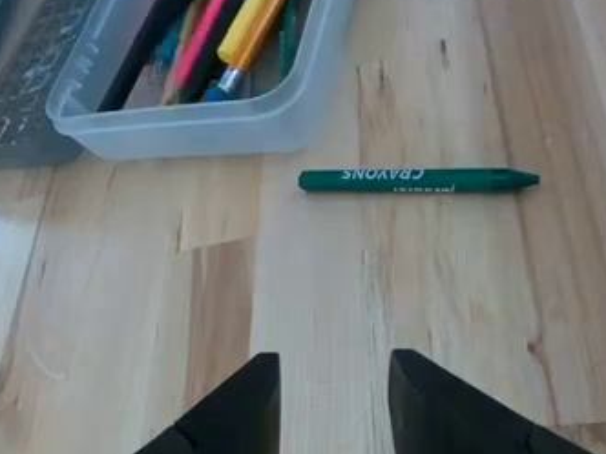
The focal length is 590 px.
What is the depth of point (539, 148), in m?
0.205
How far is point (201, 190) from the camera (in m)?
0.266
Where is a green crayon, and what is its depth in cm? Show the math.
Pixel: (417, 177)
Edges: (298, 180), (539, 180)
Span in pixels = 539 − 298 = 241 px
Actual span ≈ 8.8 cm
Distance from the camera = focal length × actual span / span in pixels = 590 × 8.8 / 241 = 21.5 cm
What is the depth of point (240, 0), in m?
0.276
